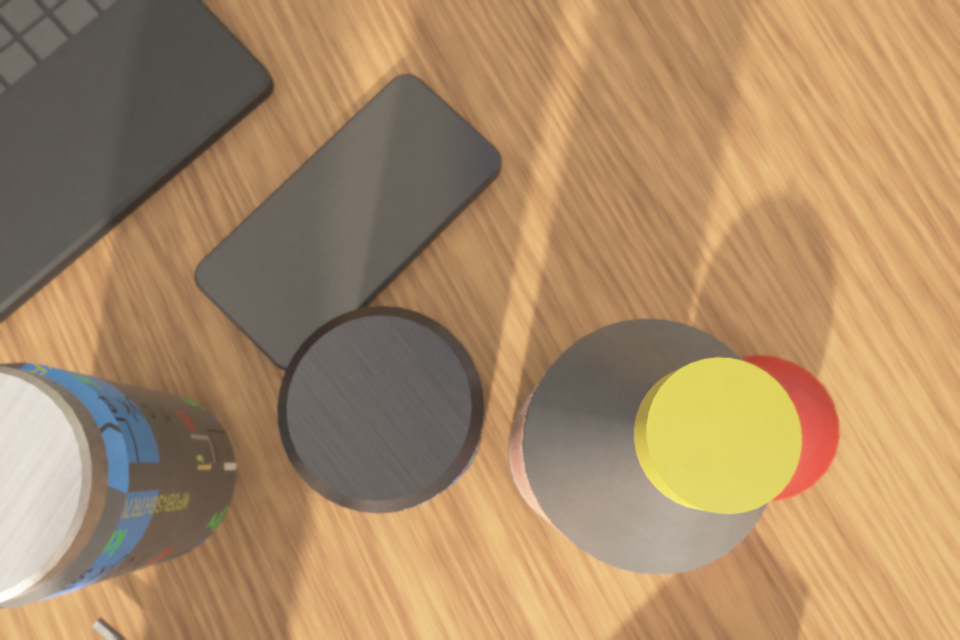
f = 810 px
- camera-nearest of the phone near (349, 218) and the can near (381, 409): the can
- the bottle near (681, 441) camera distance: 0.157m
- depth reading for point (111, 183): 0.383m
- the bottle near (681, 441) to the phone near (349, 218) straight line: 0.258m
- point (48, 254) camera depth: 0.377m
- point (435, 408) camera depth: 0.255m
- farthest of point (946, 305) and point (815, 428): point (946, 305)
